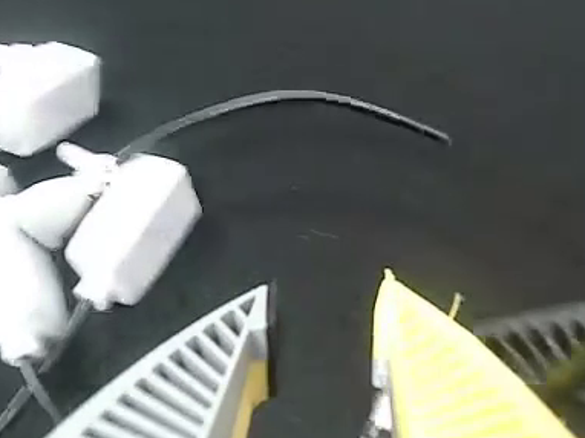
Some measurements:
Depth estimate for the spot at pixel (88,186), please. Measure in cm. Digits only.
24.9
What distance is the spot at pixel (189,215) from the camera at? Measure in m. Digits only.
0.263
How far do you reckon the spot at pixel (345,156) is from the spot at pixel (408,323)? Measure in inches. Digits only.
7.4
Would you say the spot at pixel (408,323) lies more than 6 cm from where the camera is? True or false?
True
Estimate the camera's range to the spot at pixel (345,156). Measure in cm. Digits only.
29.7
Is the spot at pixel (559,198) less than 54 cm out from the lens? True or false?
True
